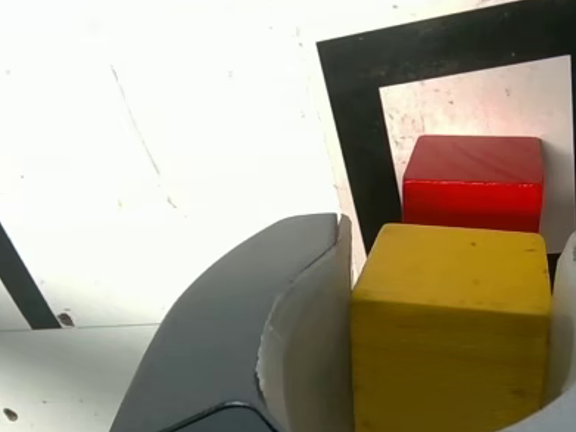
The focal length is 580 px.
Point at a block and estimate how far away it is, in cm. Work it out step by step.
Location: (463, 180)
Edges: (404, 181), (542, 185)
Apparent size = sqrt((542 - 404)^2 + (185 - 181)^2) = 138 px
Physical size: about 3.9 cm
Depth = focal length * physical size / apparent size = 580 * 3.9 / 138 = 16.4 cm
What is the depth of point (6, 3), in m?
0.207
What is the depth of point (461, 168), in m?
0.173
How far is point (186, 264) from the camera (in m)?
0.254
